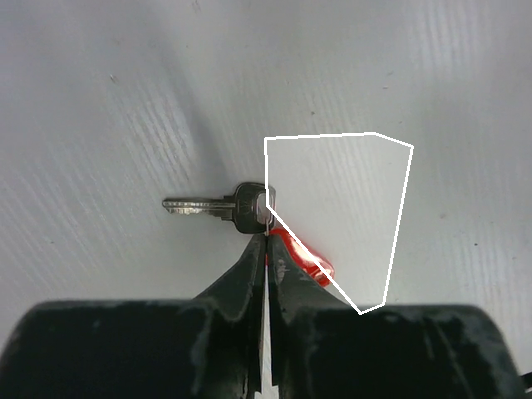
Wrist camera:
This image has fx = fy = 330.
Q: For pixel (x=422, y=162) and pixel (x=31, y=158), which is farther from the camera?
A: Pixel (x=422, y=162)
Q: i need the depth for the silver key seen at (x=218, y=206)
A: 15.2 cm
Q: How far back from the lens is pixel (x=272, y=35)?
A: 13.0 cm
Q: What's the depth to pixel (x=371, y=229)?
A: 16.8 cm
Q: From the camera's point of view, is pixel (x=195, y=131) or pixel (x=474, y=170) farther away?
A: Pixel (x=474, y=170)
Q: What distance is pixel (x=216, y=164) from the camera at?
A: 14.6 cm
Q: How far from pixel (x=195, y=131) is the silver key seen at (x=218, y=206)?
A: 3.6 cm
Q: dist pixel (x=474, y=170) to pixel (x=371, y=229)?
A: 6.0 cm
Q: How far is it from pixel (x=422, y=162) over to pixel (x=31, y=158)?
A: 17.7 cm
